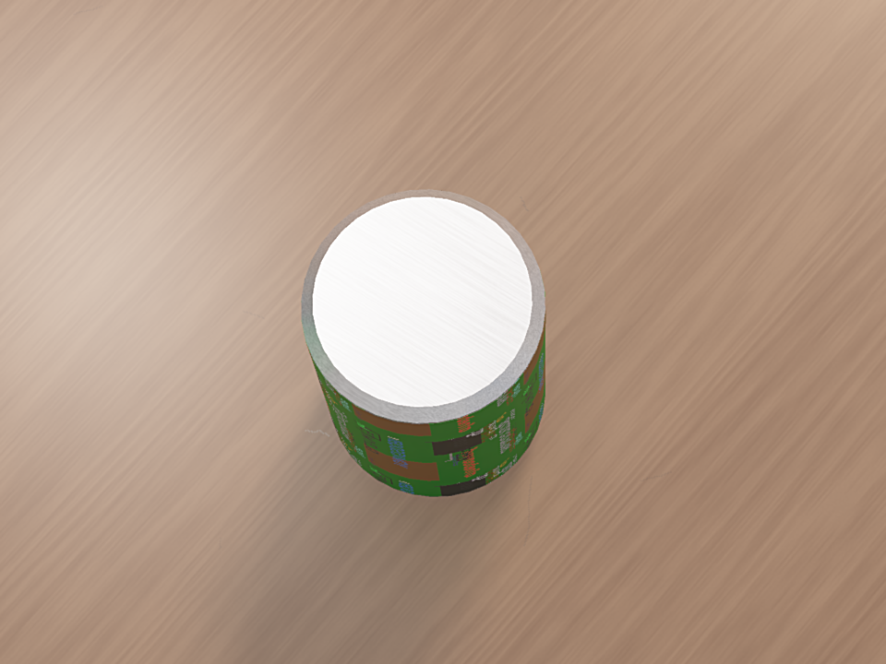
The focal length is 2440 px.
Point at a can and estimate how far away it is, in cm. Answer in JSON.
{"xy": [428, 340], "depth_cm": 72.9}
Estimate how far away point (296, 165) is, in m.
0.864
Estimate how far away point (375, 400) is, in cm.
72.5
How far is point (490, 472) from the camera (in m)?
0.810
